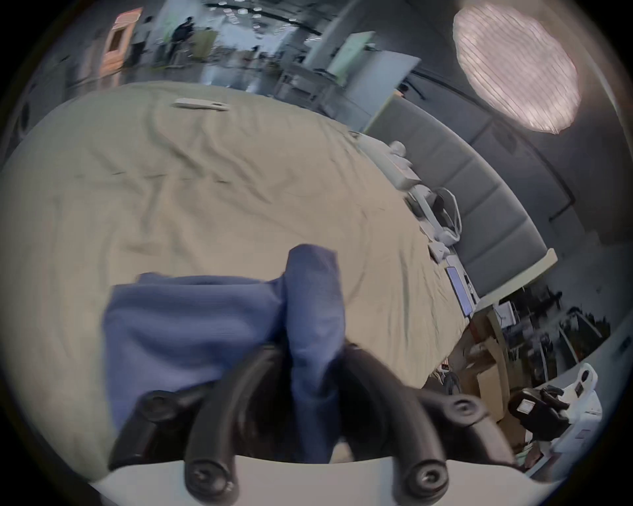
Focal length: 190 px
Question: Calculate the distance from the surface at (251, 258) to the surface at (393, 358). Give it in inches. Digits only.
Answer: 8.9

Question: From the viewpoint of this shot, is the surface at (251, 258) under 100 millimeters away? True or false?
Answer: false

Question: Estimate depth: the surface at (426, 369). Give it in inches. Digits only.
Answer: 9.2

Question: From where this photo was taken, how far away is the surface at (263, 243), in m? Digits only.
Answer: 0.224

